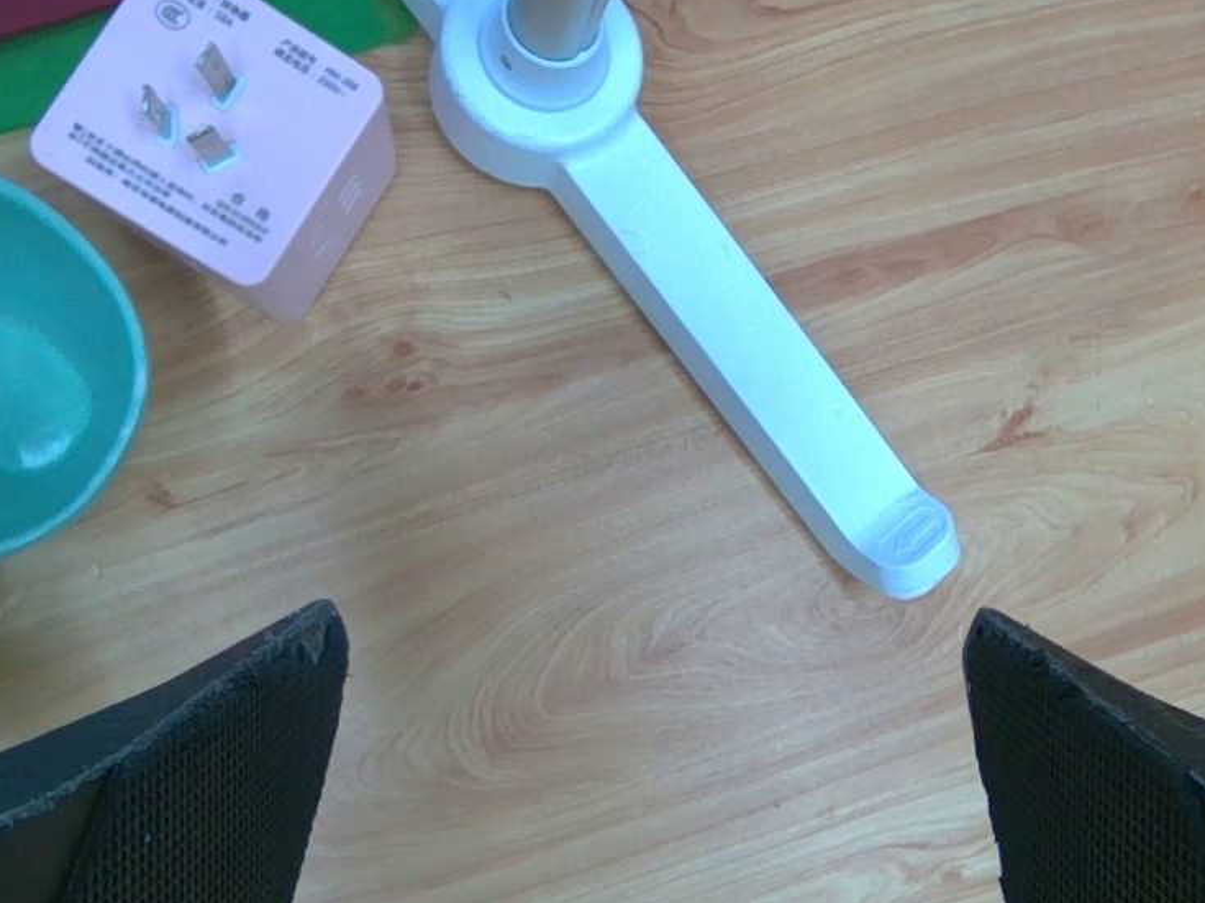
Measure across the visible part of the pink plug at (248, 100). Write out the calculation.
Actual span ≈ 6.0 cm
Edges: (158, 240), (297, 25)
Span in pixels = sqrt((297 - 158)^2 + (240 - 25)^2) = 256 px
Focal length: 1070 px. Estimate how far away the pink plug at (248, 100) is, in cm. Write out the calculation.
Depth = focal length * actual span / span in pixels = 1070 * 6.0 / 256 = 25.1 cm
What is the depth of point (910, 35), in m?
0.347
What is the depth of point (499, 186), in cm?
31.7
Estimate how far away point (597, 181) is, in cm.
30.0
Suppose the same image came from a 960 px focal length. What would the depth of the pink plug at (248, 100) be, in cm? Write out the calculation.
Depth = focal length * actual span / span in pixels = 960 * 6.0 / 256 = 22.5 cm
